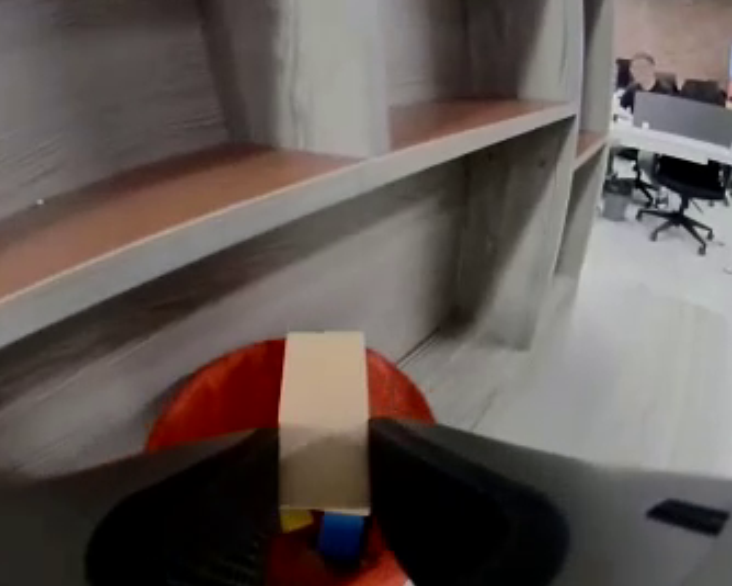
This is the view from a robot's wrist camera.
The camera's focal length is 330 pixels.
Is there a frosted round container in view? No.
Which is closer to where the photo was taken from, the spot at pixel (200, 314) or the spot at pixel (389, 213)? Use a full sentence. From the camera's viewpoint, the closer of the spot at pixel (200, 314) and the spot at pixel (389, 213) is the spot at pixel (200, 314).
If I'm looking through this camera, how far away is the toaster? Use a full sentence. This photo doesn't show any toaster.
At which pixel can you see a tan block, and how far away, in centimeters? (323, 418), 8.6 cm
